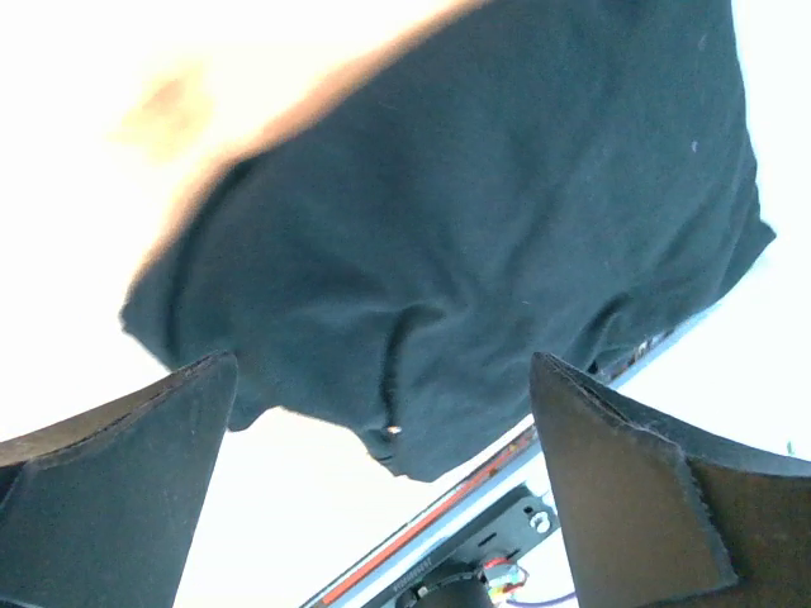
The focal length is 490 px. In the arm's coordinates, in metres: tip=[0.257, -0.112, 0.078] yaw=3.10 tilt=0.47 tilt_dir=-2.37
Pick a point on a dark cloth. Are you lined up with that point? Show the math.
Dark cloth: pixel (480, 215)
Where the gripper would land: (338, 283)
Error right in the image ≈ 0.062 m
Error up in the image ≈ 0.020 m
Image right, in the arm's axes = (cos(yaw), sin(yaw)) = (cos(3.10), sin(3.10)) = (-0.999, 0.042)
Image up, in the arm's axes = (-sin(yaw), cos(yaw)) = (-0.042, -0.999)
Move = error right × image right + error up × image up = 0.062 × (-0.999, 0.042) + 0.020 × (-0.042, -0.999) = (-0.063, -0.017) m
Goal = tip + move = (0.257, -0.112) + (-0.063, -0.017) = (0.194, -0.129) m
Distance to move = √((-0.063)² + (-0.017)²) = 0.065 m
Lined up (within 0.02 m)? 0.065 ≥ 0.02, so no
